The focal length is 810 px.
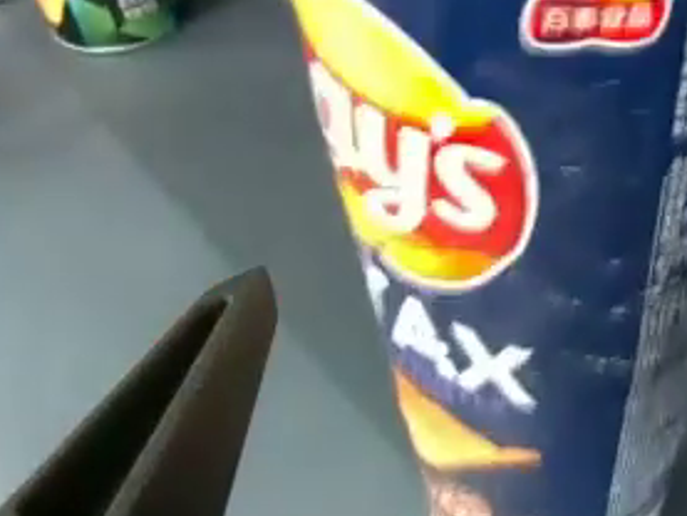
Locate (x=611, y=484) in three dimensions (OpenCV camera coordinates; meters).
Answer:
(0.053, 0.045, 0.153)

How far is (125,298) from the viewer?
32.2 cm

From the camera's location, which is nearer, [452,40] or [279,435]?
[452,40]

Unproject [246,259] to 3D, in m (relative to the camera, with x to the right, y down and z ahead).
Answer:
(-0.035, 0.001, 0.327)

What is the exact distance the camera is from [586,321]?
11.2 centimetres

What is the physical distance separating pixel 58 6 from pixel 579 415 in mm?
357

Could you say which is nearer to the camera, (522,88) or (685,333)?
(522,88)

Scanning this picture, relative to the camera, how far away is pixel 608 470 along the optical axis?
0.15 metres

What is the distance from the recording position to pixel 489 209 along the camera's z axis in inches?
3.94

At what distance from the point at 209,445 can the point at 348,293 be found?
204mm

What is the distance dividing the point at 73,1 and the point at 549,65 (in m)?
0.37

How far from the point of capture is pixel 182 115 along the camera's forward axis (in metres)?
0.39

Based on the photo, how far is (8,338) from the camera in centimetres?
31.6

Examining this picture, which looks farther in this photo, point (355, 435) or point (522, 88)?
point (355, 435)

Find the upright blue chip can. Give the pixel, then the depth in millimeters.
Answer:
(522,251), 104 millimeters

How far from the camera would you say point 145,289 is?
0.32 metres

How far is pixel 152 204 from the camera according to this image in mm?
356

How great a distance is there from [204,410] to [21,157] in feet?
1.02
